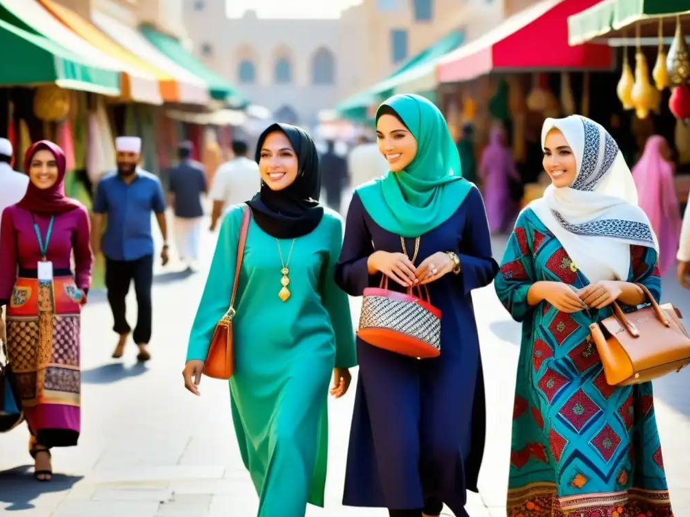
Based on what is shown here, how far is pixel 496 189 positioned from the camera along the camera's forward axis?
17.5 metres

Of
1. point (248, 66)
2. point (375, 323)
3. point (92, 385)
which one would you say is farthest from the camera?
point (248, 66)

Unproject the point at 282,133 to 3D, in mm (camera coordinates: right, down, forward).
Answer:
(-226, -452, 4449)

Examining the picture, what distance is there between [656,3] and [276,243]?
5.05m

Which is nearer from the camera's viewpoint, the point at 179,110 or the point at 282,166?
the point at 282,166

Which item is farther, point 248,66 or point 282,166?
point 248,66

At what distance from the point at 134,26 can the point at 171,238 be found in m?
6.78

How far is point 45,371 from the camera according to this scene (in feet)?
19.1

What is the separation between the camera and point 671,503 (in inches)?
205

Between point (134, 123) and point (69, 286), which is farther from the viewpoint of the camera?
point (134, 123)

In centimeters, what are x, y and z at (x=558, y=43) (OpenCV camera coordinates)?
(238, -239, 1374)

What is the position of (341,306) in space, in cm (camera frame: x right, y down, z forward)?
(-1, 18, 459)

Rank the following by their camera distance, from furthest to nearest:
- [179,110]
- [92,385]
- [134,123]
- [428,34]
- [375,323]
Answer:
[428,34]
[179,110]
[134,123]
[92,385]
[375,323]

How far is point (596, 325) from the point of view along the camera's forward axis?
4.16 meters

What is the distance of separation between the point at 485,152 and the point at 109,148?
586 cm

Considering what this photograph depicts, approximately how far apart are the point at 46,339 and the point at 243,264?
1.77 metres

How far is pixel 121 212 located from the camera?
8819mm

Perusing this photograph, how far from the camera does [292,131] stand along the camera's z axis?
4.45 m

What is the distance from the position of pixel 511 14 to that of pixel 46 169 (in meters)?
15.6

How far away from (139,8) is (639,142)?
14.1m

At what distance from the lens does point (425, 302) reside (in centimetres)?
400

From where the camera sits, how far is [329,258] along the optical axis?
177 inches

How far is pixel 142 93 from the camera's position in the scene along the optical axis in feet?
50.0
